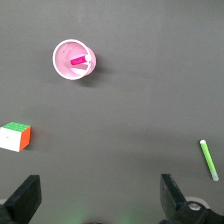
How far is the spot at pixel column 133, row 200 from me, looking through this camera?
The spot at pixel column 133, row 200 sits about 25 inches away.

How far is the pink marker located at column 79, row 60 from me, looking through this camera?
The pink marker located at column 79, row 60 sits about 19 inches away.

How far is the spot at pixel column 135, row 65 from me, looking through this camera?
The spot at pixel column 135, row 65 sits about 22 inches away.

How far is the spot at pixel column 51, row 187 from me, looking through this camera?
The spot at pixel column 51, row 187 sits about 26 inches away.

